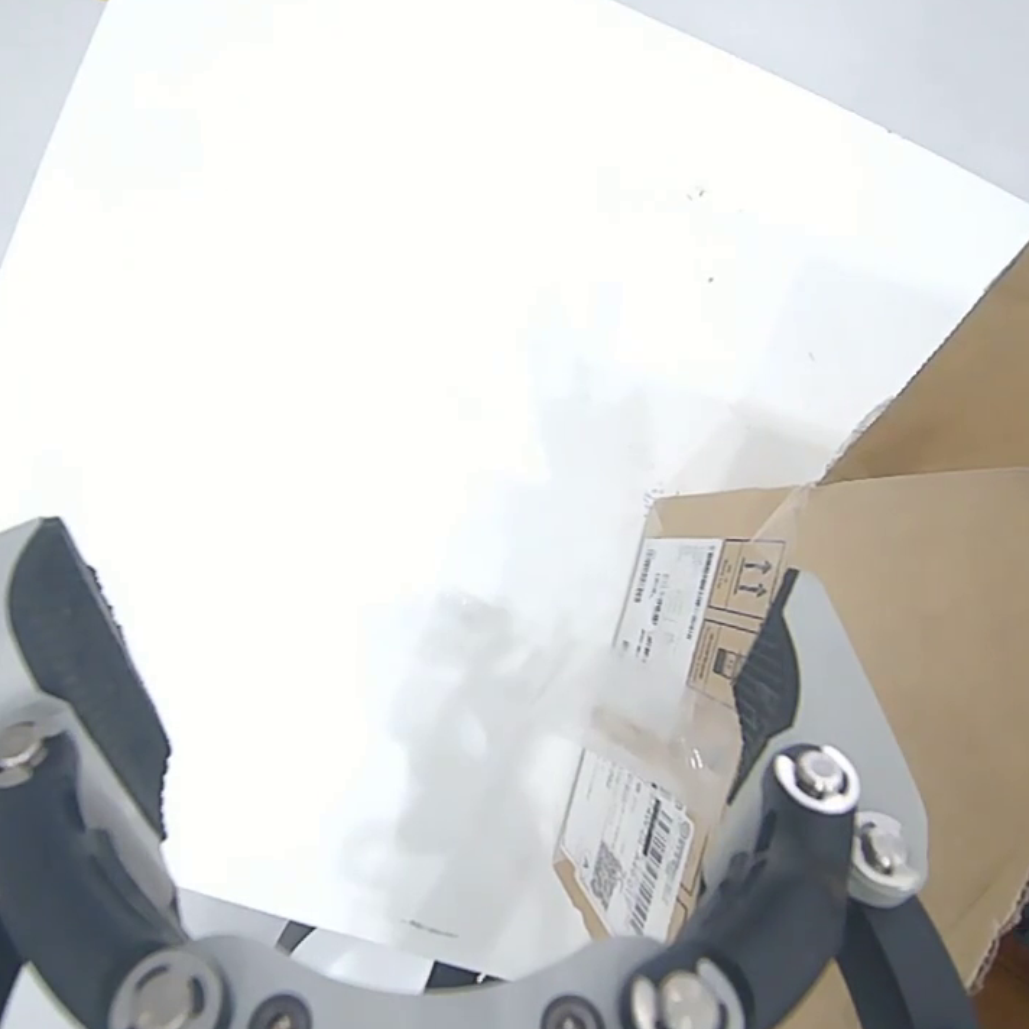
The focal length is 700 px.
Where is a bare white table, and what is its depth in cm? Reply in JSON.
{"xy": [346, 281], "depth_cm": 40.6}
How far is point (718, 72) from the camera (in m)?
0.423
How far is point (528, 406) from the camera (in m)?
0.419
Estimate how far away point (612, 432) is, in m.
0.424
